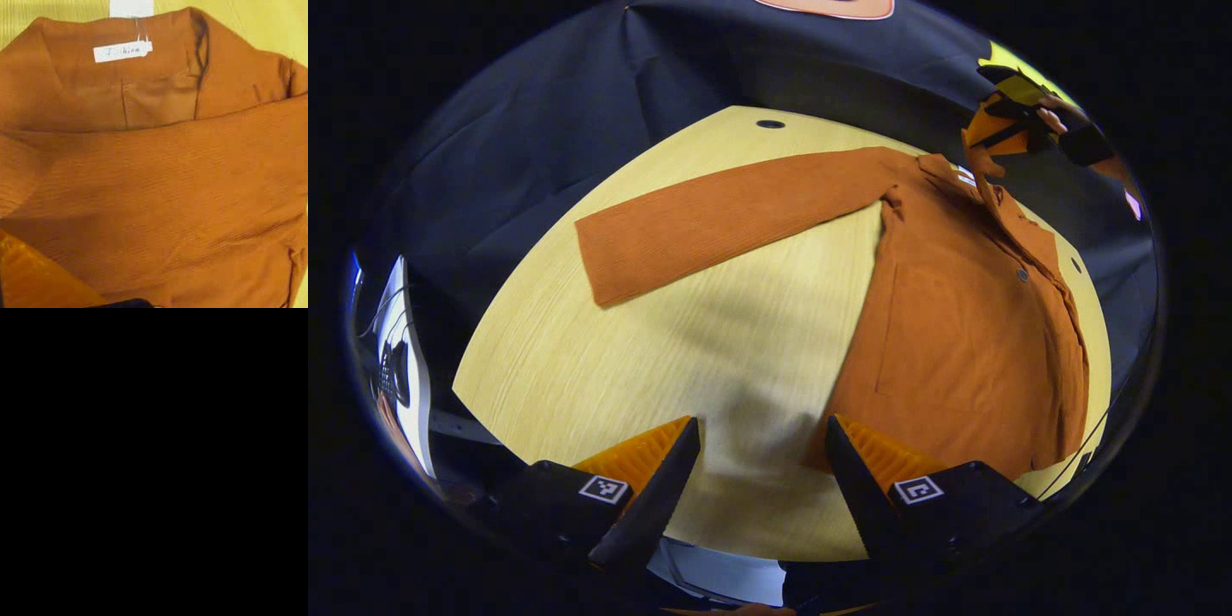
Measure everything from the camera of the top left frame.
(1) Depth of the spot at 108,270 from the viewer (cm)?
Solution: 23.9
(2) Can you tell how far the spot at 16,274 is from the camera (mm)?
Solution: 100
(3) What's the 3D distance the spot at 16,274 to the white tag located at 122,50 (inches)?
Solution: 9.7
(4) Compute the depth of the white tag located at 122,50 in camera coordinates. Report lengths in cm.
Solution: 28.7
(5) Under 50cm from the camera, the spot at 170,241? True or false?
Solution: True
